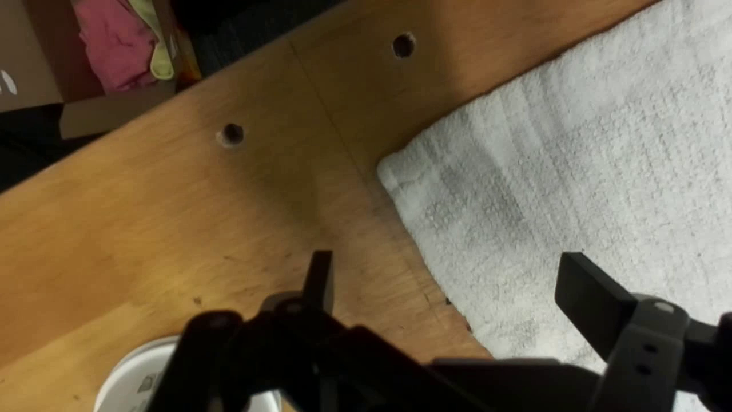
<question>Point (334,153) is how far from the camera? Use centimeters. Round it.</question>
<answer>roughly 19 centimeters</answer>
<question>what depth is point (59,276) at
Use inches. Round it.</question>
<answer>roughly 8 inches</answer>
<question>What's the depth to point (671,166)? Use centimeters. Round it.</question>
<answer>roughly 20 centimeters</answer>
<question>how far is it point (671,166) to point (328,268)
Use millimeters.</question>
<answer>roughly 171 millimeters</answer>
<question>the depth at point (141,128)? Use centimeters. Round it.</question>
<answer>roughly 18 centimeters</answer>
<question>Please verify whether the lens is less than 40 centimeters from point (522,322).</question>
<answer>yes</answer>
